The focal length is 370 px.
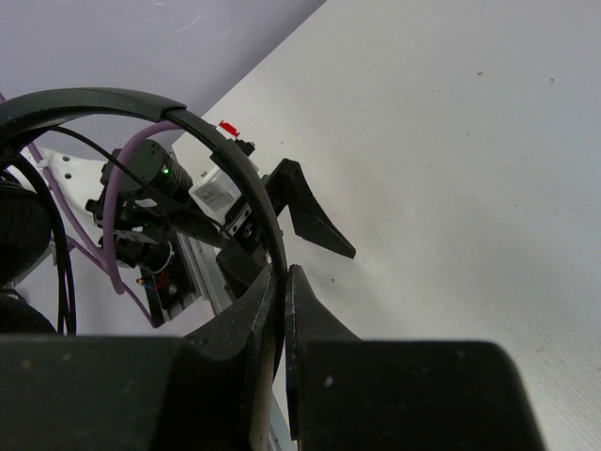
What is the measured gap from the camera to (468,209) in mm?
453

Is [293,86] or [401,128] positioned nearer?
[401,128]

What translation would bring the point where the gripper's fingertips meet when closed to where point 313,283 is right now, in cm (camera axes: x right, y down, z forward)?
(2.4, 5.7, 36.9)

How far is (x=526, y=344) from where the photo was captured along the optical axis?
36.9 centimetres

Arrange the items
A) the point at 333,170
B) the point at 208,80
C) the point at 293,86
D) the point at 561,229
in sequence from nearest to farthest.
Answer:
the point at 561,229, the point at 333,170, the point at 293,86, the point at 208,80

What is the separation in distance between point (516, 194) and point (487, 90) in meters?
0.169

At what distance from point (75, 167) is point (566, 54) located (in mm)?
613

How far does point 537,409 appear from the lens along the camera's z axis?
344mm

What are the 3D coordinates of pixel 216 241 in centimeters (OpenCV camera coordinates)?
(-8.6, 1.1, 37.8)

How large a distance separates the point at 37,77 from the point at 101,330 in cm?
48.9

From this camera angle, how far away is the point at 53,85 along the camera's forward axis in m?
0.694

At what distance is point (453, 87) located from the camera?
534 mm

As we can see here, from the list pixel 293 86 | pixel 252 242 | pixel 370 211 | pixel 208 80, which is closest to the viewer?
pixel 252 242

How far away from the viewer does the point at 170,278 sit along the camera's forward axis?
0.656 metres

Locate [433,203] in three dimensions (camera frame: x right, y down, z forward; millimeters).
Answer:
(173, -36, 479)

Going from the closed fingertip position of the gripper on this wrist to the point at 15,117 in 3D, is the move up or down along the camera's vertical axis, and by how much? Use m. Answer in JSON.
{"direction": "up", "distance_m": 0.053}

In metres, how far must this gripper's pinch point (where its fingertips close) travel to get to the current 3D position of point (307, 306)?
0.052

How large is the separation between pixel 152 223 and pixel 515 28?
1.843ft

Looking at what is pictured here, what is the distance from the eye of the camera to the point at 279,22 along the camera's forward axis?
2.635ft

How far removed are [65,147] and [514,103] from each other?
84.0 centimetres

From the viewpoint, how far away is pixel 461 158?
485 mm

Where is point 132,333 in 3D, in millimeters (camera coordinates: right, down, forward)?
(-304, 185, 662)

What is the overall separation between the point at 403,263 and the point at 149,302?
455 mm

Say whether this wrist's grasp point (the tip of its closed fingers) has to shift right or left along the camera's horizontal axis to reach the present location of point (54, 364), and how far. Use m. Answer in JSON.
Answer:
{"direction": "left", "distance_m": 0.016}

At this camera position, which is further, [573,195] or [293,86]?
[293,86]

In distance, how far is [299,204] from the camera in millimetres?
384
